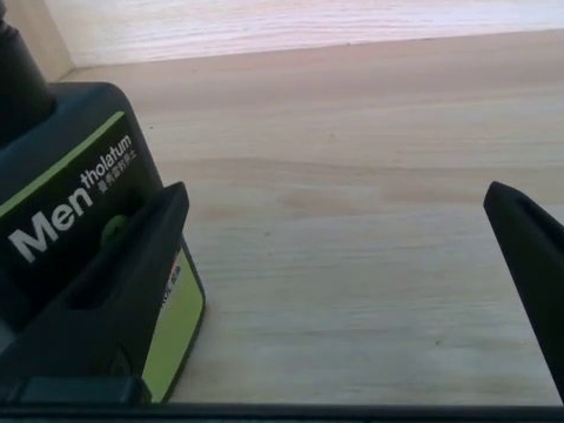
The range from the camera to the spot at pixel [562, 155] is 21.7 centimetres.
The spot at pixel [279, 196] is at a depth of 22.0 centimetres.
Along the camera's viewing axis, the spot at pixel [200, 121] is 30.5 centimetres out.
